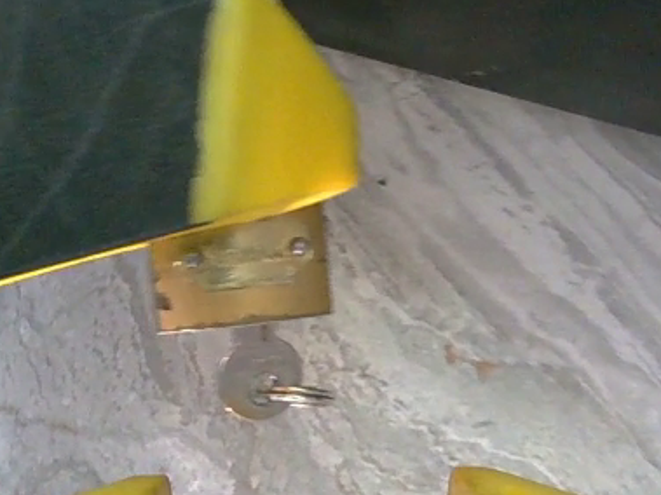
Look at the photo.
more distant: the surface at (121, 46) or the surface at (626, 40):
The surface at (626, 40).
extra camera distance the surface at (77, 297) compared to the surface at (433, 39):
4.2 cm.
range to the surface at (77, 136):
7.9 cm.
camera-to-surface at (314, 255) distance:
11.5 cm.
